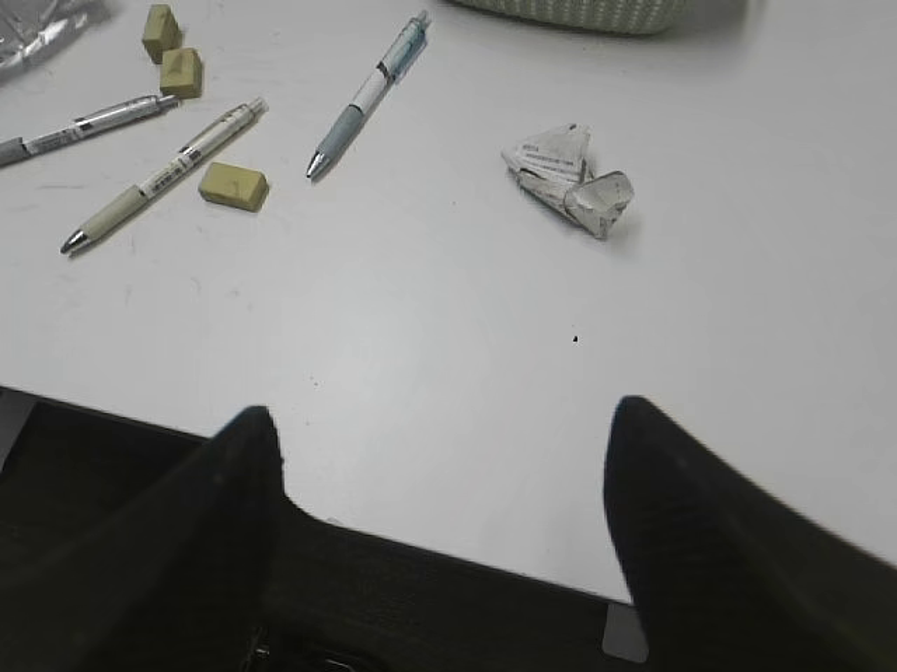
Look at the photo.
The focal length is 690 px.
Operator: If you cut the photo in half but wanted to keep the eraser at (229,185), which half would you keep, left or right?
Robot: Left
Operator: To approach the eraser, should a gripper at the image's centre head left or right in the picture?
Robot: Left
